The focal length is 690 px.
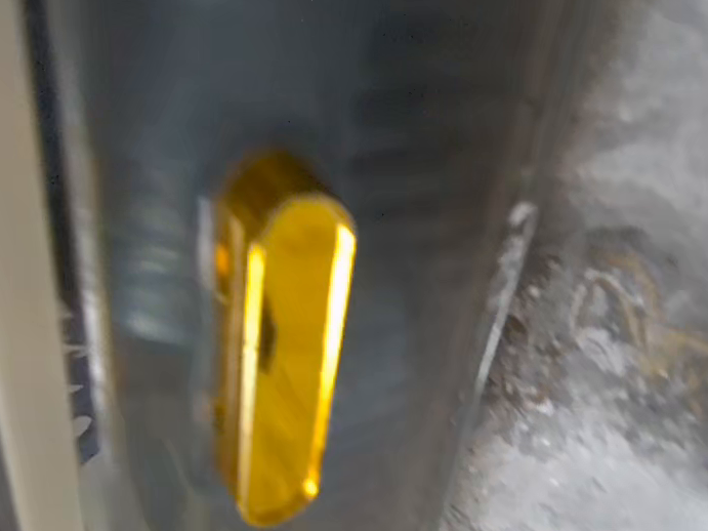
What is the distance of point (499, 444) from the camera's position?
0.144 metres

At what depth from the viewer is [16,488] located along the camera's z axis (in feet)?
0.295

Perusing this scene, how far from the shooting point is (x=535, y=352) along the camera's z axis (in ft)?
0.427

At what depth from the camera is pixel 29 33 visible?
7.1cm

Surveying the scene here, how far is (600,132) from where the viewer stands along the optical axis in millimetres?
110

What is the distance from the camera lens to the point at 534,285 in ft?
0.421

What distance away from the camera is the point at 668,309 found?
10.2 centimetres

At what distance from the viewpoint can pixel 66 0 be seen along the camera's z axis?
2.76 inches

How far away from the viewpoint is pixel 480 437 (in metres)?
0.149
